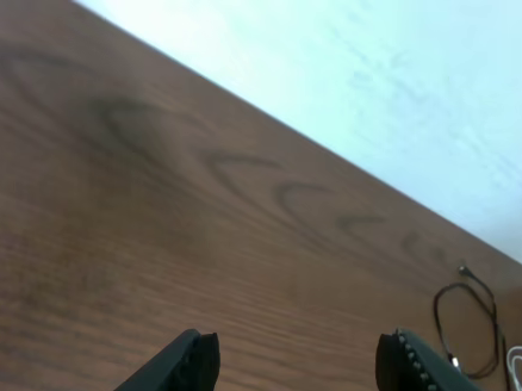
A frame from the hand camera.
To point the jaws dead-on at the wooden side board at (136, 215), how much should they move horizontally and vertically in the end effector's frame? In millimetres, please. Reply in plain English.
Shift 143 mm to the left and 78 mm down.
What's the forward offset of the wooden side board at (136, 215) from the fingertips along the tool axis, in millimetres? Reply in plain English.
Approx. 234 mm.
